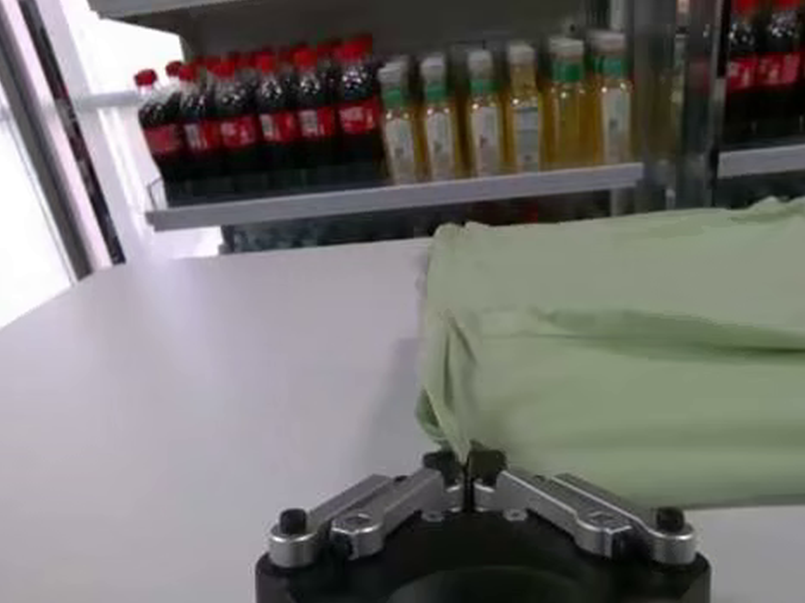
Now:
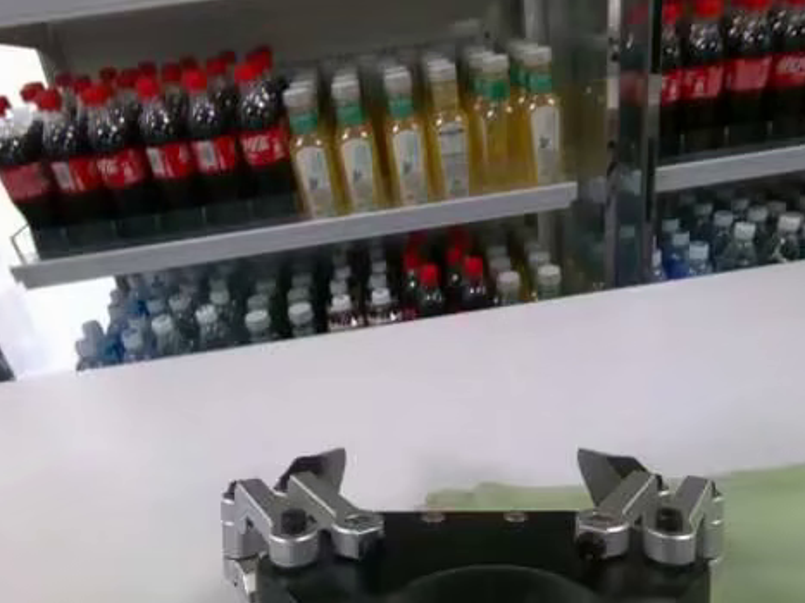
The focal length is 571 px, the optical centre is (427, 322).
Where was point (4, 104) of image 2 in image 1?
[153, 76]
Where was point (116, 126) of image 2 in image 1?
[238, 96]
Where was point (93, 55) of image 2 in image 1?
[224, 41]
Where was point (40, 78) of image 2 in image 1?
[180, 58]
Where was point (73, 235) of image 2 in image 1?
[196, 187]
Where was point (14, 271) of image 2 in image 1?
[147, 215]
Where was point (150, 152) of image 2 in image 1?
[263, 118]
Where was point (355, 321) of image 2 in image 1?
hidden
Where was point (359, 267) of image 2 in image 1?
hidden
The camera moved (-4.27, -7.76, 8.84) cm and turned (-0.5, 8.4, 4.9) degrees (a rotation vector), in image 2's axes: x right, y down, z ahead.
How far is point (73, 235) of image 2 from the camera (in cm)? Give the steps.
Match in image 1: (196, 187)
Lens distortion: small
Corrected for the turn = (196, 187) rotated by (0.5, -8.4, -4.9) degrees = (79, 197)
Parallax in y = 197 - 235 = -38 px
Pixels from centre = 197 - 322 = -125 px
Depth = (focal length · move down - pixels from centre · move ahead) / parallax = (571 · (-7.76) - (-125) · 8.84) / (-38) = (-4430.96 - (-1105)) / (-38) = -3325.96 / (-38) = 87.5 cm
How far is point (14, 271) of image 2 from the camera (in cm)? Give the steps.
Match in image 1: (147, 215)
Lens distortion: small
Corrected for the turn = (147, 215) rotated by (0.5, -8.4, -4.9) degrees = (24, 230)
Parallax in y = 230 - 271 = -41 px
Pixels from centre = 230 - 322 = -92 px
Depth = (focal length · move down - pixels from centre · move ahead) / parallax = (571 · (-7.76) - (-92) · 8.84) / (-41) = (-4430.96 - (-813.28)) / (-41) = -3617.68 / (-41) = 88.2 cm
